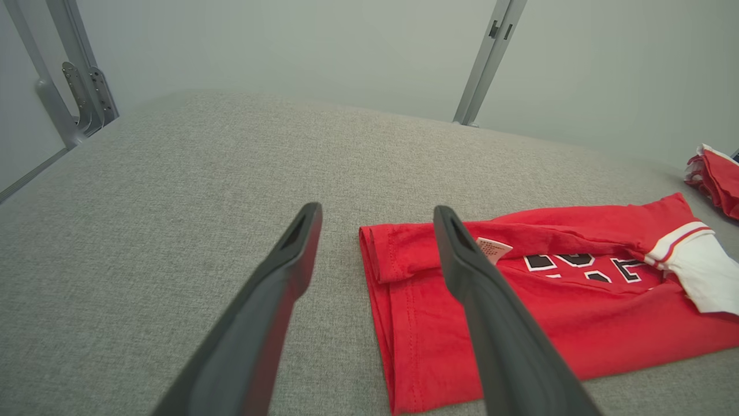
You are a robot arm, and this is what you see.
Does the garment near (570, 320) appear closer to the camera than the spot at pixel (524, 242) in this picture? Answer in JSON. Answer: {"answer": true}
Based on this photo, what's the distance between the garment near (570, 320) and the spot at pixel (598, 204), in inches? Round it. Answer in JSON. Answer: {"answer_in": 8}
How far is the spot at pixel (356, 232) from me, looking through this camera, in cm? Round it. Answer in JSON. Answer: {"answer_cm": 24}
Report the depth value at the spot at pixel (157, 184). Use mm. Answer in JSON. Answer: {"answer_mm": 249}
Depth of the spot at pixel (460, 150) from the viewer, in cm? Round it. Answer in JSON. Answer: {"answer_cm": 38}
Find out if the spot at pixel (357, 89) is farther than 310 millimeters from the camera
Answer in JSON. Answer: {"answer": true}
